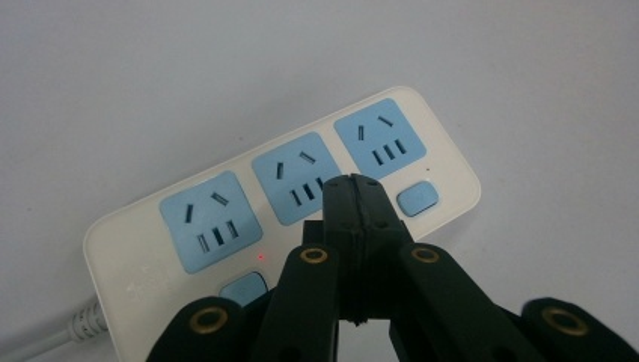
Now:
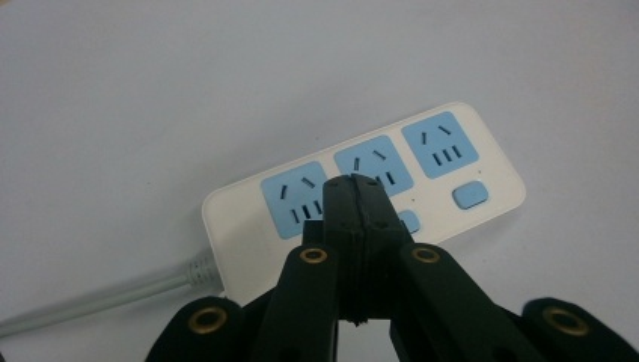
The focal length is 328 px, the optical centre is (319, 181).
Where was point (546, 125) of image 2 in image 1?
[502, 108]
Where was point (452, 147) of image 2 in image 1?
[395, 141]
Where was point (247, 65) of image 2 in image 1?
[154, 54]
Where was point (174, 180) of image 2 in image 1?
[64, 202]
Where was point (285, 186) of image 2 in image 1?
[191, 205]
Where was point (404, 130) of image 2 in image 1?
[337, 124]
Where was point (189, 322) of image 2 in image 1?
on the gripper
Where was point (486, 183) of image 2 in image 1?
[435, 182]
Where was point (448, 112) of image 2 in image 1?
[389, 99]
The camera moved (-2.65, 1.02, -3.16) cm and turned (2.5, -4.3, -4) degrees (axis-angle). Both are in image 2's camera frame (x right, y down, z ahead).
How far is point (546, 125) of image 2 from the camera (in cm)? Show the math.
Match in image 1: (502, 108)
Lens distortion: small
Corrected for the turn = (502, 108) rotated by (-2.5, 4.3, 4) degrees = (538, 134)
Disparity in y = 134 - 125 = 9 px, too small to triangulate
Depth ≈ 22.6 cm
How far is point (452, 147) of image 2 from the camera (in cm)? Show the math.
Match in image 1: (395, 141)
Lens distortion: small
Corrected for the turn = (395, 141) rotated by (-2.5, 4.3, 4) degrees = (423, 161)
Disparity in x = 423 - 452 = -29 px
Pixels from centre = 423 - 319 = 104 px
Depth = (focal length × move right - pixels from centre × move ahead) / disparity = (328 × (-2.65) - 104 × (-3.16)) / (-29) = (-869.2 - (-328.64)) / (-29) = -540.56 / (-29) = 18.6 cm
